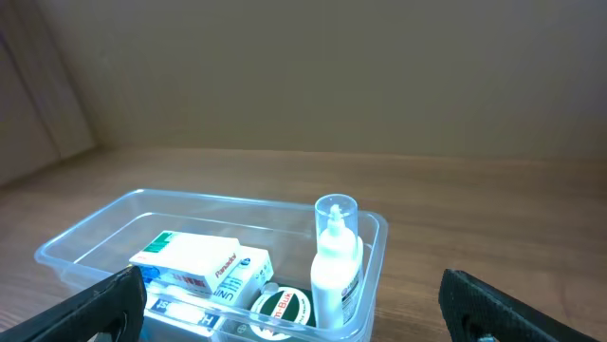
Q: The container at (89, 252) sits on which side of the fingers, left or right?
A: Left!
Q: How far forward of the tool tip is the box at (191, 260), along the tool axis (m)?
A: 0.166 m from the fingertips.
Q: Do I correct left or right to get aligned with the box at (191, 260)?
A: Going by the photo, left.
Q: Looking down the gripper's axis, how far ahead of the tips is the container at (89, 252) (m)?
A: The container at (89, 252) is 0.193 m ahead.
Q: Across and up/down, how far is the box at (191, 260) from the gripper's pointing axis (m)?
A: The alignment correction needed for the box at (191, 260) in gripper coordinates is 0.109 m to the left and 0.137 m down.
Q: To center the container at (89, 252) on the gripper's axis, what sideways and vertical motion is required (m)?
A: Shift 0.233 m to the left and 0.150 m down.
